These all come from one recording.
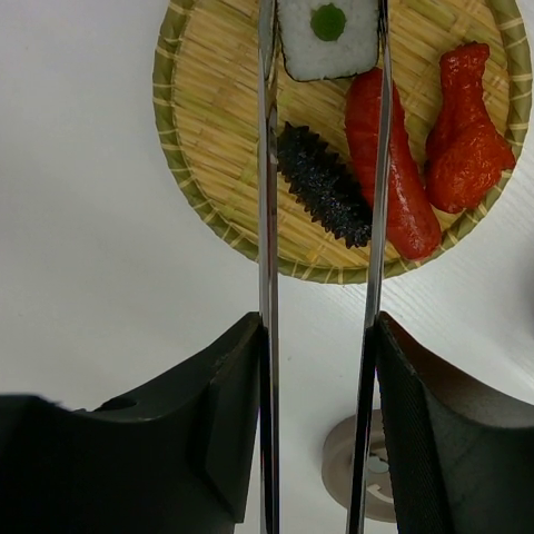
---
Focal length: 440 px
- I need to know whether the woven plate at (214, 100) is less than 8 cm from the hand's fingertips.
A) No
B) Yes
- A
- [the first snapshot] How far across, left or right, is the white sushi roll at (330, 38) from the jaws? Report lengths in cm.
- Right by 0.5 cm
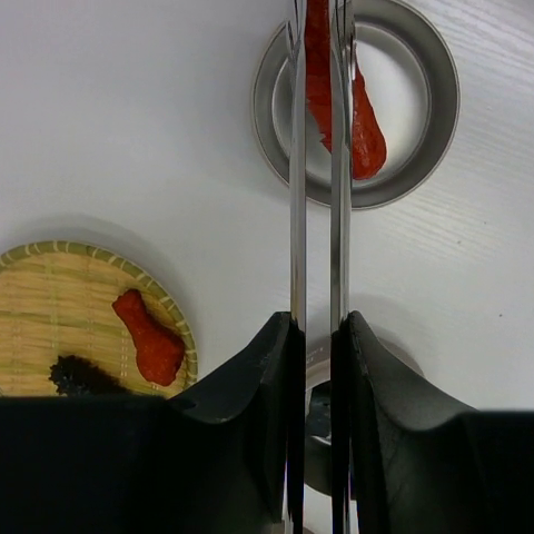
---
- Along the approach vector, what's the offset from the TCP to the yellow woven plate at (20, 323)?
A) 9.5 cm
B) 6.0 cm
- A
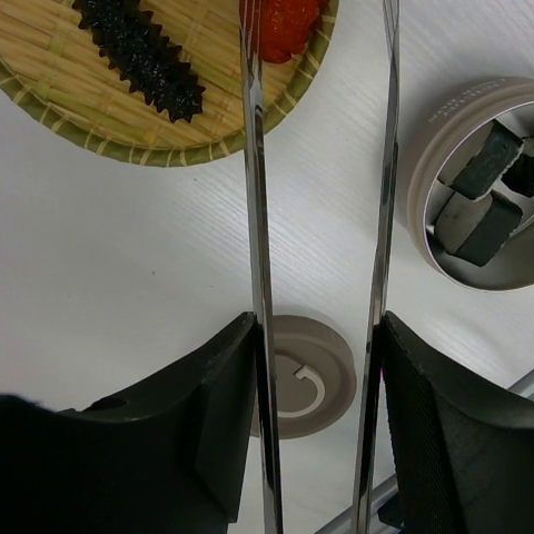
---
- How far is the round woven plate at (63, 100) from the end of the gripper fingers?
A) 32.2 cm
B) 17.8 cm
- B
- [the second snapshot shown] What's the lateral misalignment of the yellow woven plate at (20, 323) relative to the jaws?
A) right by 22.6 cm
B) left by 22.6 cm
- B
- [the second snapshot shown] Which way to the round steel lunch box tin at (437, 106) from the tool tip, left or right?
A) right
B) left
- A
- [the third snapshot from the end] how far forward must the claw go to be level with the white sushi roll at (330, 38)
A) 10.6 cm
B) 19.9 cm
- A
